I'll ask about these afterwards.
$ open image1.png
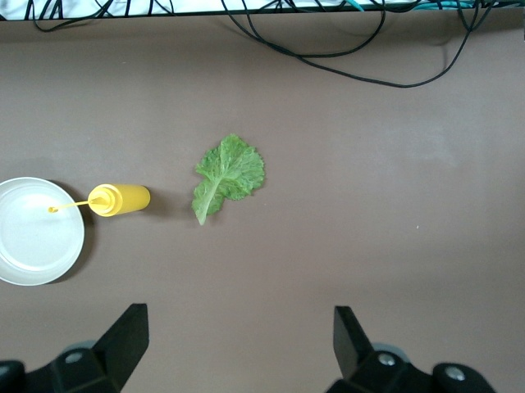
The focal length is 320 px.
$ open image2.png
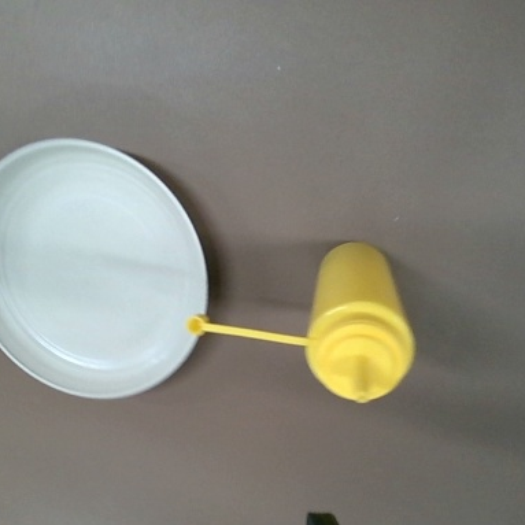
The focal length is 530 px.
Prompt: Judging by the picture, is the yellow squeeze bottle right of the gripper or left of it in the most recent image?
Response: Right.

